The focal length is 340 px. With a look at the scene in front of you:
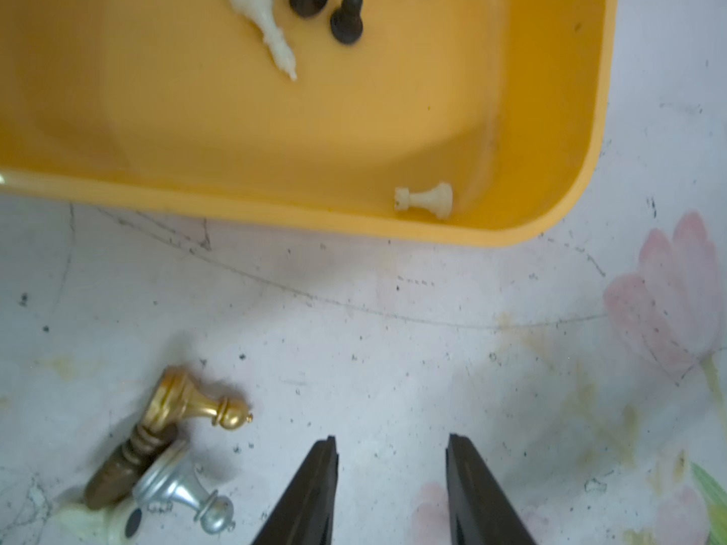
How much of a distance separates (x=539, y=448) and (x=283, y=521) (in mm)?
191

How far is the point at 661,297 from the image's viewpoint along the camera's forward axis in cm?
21.3

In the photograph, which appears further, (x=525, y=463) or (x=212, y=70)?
(x=525, y=463)

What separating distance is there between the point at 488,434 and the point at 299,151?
0.588ft

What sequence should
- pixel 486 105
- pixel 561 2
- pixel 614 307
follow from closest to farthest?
1. pixel 561 2
2. pixel 486 105
3. pixel 614 307

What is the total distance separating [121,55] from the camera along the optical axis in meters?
0.15

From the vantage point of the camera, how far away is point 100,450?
6.31 inches

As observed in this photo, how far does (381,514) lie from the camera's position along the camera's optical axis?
0.606ft

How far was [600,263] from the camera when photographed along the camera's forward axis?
20.3cm

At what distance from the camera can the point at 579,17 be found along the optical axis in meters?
0.13

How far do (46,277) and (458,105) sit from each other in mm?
205

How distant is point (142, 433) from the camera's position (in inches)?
5.81

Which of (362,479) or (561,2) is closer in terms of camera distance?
(561,2)

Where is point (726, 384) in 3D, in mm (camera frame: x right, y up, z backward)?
(267, -77, -227)

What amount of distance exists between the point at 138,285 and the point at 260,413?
0.255 feet

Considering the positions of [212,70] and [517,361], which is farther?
[517,361]

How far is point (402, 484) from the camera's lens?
7.32 inches

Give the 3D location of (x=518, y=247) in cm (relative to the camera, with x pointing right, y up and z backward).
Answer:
(9.2, 1.4, -19.3)

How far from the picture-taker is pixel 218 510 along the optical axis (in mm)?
151

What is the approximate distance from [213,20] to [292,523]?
183mm

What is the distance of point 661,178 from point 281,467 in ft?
0.93

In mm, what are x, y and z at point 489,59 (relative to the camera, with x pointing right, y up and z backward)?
(70, 111, -180)

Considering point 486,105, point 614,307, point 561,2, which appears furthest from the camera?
point 614,307
